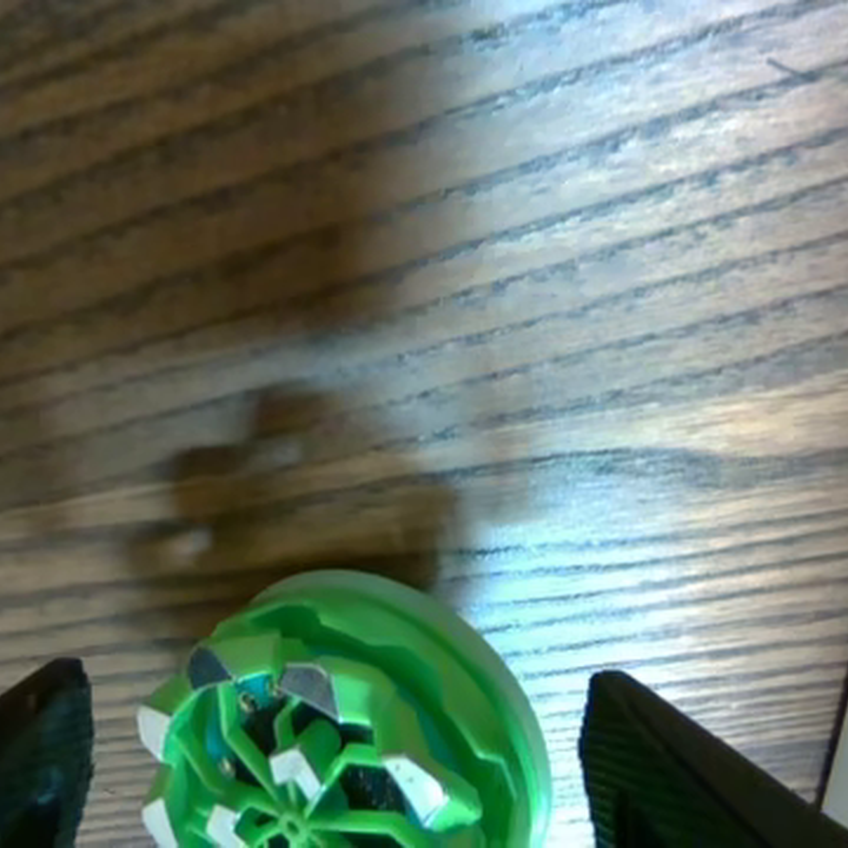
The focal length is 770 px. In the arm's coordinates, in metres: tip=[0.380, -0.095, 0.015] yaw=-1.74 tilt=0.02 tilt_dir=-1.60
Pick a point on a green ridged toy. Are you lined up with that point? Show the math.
Green ridged toy: at (342, 721)
Spot straight below the gripper: (335, 697)
Gap right in the image ≈ 0.001 m
Gap up in the image ≈ 0.002 m
Image right, in the arm's axes = (cos(yaw), sin(yaw)) = (cos(-1.74), sin(-1.74)) = (-0.168, -0.986)
Image up, in the arm's axes = (-sin(yaw), cos(yaw)) = (0.986, -0.168)
Move = gap right × image right + gap up × image up = 0.001 × (-0.168, -0.986) + 0.002 × (0.986, -0.168) = (0.002, -0.001) m
Goal = tip + move = (0.380, -0.095) + (0.002, -0.001) = (0.382, -0.096) m
Distance to move = √(0.002² + (-0.001)²) = 0.002 m
Lined up (within 0.02 m)? 0.002 < 0.02, so yes
